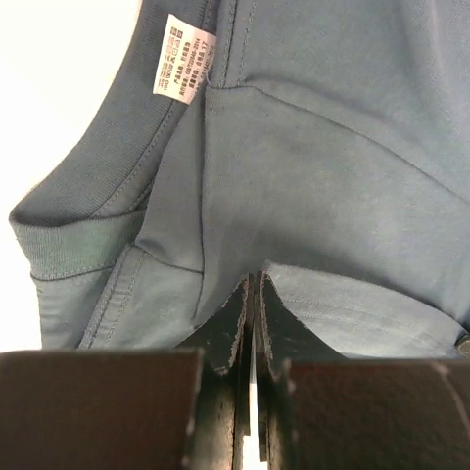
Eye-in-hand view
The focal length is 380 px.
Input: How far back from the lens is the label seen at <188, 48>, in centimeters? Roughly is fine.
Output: 14 cm
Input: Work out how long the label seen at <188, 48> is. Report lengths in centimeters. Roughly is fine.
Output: 3 cm
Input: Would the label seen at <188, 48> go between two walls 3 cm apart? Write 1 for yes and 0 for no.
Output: 1
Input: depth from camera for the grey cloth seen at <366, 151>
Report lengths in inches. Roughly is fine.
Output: 7 in
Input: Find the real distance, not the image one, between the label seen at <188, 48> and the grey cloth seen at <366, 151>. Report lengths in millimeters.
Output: 96 mm
